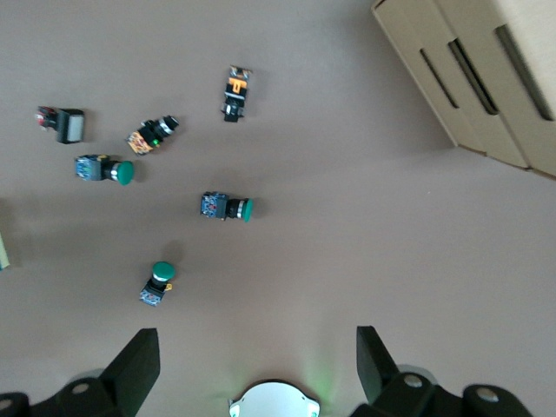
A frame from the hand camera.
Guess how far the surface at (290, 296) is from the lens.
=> 622 mm
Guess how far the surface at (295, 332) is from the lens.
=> 649 mm
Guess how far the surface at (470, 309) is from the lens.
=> 624 mm
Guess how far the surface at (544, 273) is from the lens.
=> 595 mm
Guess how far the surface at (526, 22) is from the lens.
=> 241 mm
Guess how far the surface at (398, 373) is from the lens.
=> 112 mm
